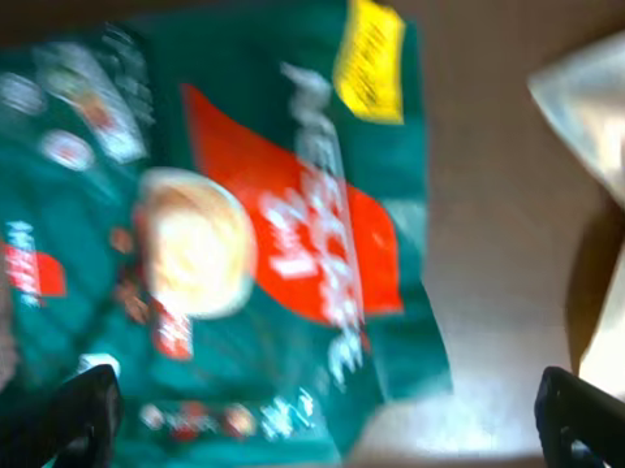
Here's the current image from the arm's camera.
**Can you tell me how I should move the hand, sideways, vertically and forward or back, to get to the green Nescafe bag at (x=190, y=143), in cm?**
5.2 cm left, 3.6 cm up and 8.4 cm forward, gripper frame.

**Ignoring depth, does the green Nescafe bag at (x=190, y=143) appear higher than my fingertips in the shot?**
Yes.

